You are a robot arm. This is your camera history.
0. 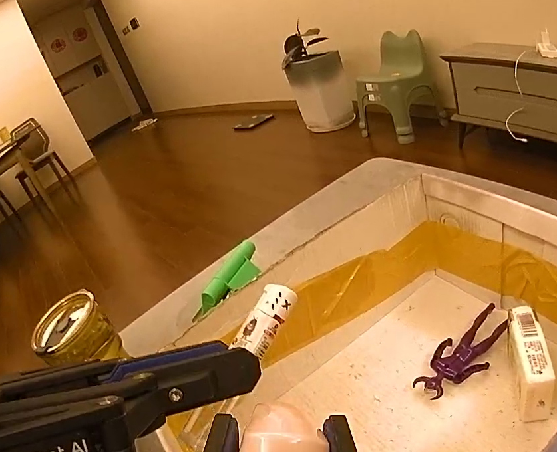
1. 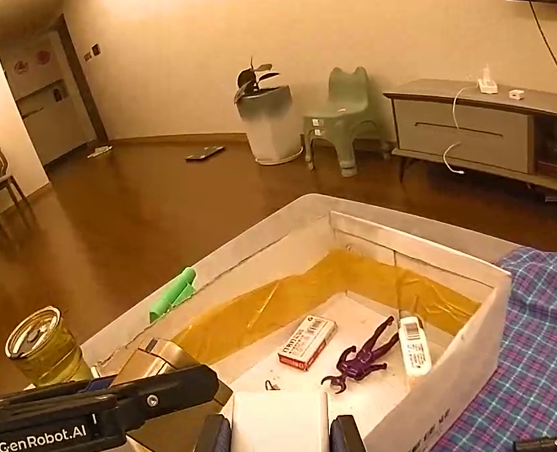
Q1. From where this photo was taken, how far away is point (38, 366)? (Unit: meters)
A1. around 0.4 m

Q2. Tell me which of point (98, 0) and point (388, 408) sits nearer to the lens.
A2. point (388, 408)

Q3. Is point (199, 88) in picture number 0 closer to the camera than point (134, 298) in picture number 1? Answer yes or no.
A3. no

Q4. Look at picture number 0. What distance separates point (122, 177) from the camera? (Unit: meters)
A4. around 3.2 m

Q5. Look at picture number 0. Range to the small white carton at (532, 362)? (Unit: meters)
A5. around 0.2 m

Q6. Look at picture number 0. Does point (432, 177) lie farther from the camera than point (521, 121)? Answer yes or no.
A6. no

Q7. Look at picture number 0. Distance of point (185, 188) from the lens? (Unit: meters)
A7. around 2.4 m

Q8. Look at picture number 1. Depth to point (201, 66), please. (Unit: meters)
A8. around 3.1 m

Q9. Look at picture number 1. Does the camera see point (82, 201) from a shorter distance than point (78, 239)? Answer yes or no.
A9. no

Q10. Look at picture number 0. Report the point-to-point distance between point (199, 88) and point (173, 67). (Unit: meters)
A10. around 0.5 m

